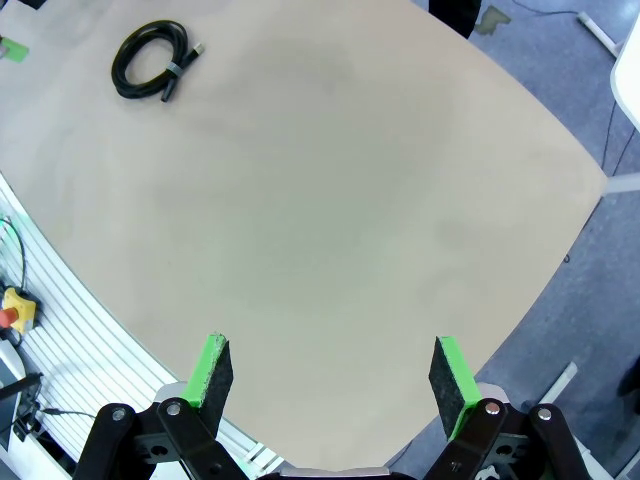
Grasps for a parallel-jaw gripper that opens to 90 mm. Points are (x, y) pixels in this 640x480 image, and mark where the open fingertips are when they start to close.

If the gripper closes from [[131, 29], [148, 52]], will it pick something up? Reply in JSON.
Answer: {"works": true}

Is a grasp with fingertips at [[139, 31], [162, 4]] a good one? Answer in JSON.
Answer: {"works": false, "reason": "finger_hits_object"}

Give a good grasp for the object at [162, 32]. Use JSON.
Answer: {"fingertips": [[163, 49], [188, 22]]}

